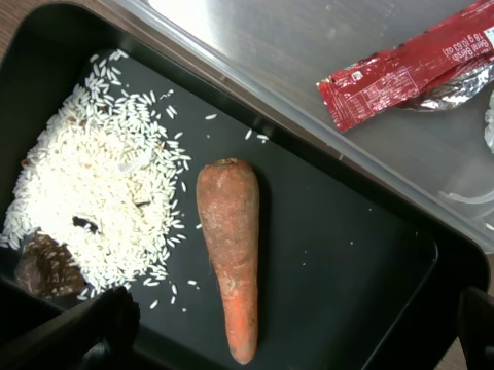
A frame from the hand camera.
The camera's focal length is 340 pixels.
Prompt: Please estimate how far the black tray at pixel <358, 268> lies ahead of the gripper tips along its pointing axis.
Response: 9.9cm

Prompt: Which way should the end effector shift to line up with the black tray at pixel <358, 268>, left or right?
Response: right

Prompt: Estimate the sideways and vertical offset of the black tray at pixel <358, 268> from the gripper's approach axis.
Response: 4.0cm right, then 7.0cm down

